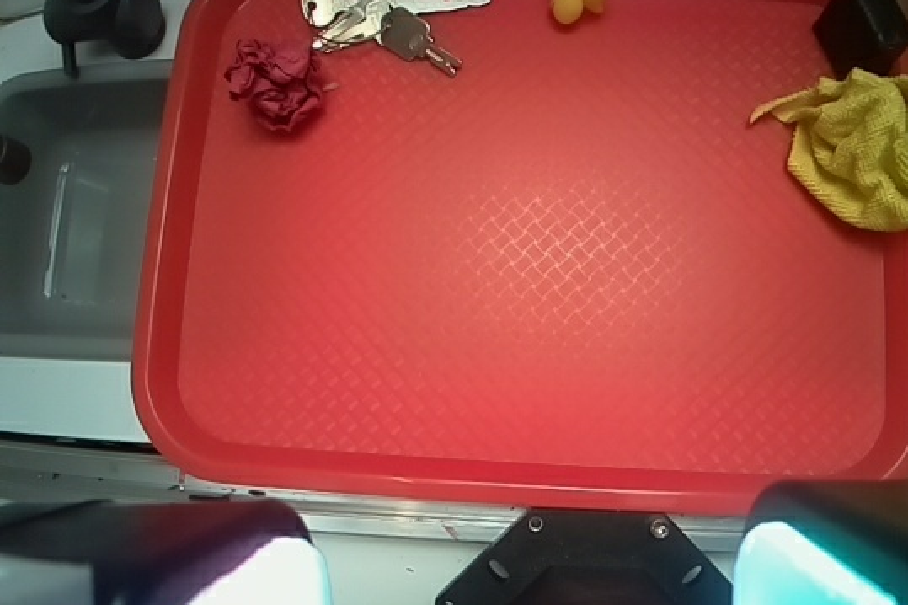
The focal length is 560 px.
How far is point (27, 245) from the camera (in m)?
0.33
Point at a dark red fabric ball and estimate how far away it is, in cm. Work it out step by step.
Pixel: (278, 86)
Endpoints: (237, 44), (316, 112)
Size in pixels = √((316 − 237)² + (112 − 44)²) = 104 px
Physical size ≈ 5.7 cm
Depth = focal length × physical size ÷ size in pixels = 560 × 5.7 ÷ 104 = 30.7 cm
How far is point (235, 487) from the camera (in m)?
0.29
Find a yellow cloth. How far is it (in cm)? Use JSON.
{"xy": [871, 150], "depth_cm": 25.8}
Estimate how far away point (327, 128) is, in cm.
31.2
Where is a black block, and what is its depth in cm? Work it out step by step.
Pixel: (863, 17)
Endpoints: (823, 48), (898, 7)
Size in pixels = √((898 − 823)² + (48 − 7)²) = 85 px
Physical size ≈ 4.3 cm
Depth = focal length × physical size ÷ size in pixels = 560 × 4.3 ÷ 85 = 28.3 cm
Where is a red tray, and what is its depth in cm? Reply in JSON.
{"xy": [523, 344], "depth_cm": 29.6}
